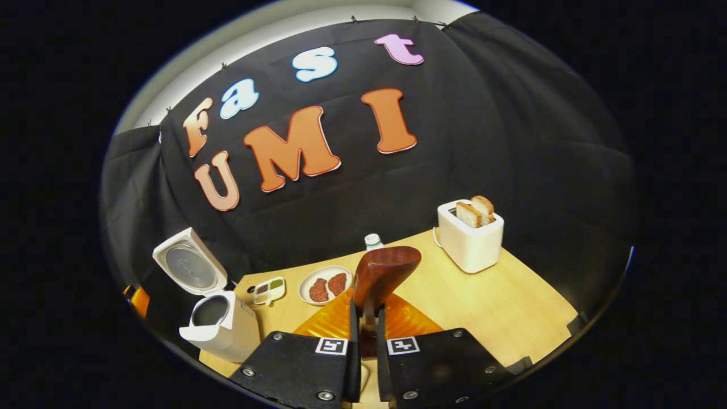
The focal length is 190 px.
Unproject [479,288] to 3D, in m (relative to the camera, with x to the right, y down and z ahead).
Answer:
(0.284, 0.228, 0.347)

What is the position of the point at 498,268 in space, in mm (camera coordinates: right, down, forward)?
(366, 188, 373)

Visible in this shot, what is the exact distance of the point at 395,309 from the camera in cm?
10.1

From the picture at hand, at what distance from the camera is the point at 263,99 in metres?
0.533

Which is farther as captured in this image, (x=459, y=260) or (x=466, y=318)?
(x=459, y=260)

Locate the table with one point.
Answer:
(511,301)

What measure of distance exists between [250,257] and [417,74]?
4.106ft

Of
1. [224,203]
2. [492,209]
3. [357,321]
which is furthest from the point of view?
[224,203]

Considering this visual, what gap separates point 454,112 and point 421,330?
0.820 metres

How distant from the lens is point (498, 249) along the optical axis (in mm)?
363

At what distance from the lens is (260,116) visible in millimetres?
559

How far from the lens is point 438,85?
55.7cm

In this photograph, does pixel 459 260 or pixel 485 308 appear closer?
pixel 485 308

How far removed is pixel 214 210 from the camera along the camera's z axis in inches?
26.02

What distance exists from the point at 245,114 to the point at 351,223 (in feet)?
2.349

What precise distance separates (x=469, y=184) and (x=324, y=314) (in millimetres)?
813

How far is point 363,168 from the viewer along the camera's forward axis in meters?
0.676

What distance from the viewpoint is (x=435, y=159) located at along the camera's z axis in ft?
2.211
